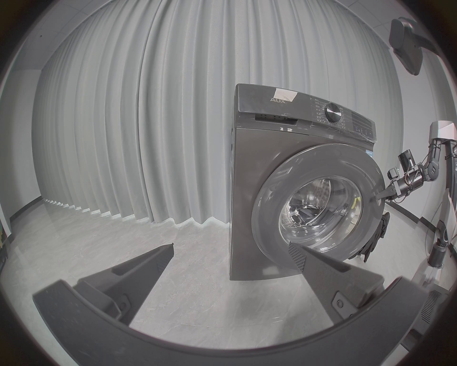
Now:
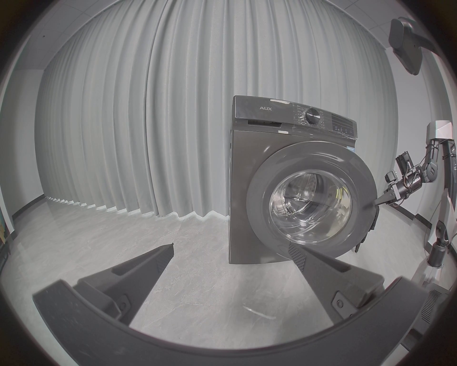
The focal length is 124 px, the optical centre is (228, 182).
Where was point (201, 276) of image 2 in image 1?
[199, 293]
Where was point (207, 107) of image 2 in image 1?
[206, 104]
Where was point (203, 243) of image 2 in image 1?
[201, 255]
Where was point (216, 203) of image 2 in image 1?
[215, 210]
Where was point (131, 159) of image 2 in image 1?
[124, 162]
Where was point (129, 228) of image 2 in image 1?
[123, 235]
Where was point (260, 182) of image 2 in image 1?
[269, 194]
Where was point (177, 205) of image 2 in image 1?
[173, 210]
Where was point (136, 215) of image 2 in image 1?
[130, 221]
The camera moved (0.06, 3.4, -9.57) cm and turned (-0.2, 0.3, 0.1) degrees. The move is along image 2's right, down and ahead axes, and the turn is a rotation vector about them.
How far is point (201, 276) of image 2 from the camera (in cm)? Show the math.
Same point in image 1: (199, 293)
Lens distortion: too large to triangulate
Estimated depth ≈ 57.5 cm
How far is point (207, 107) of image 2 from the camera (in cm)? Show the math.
Same point in image 1: (206, 104)
Lens distortion: too large to triangulate
Estimated depth ≈ 84.4 cm
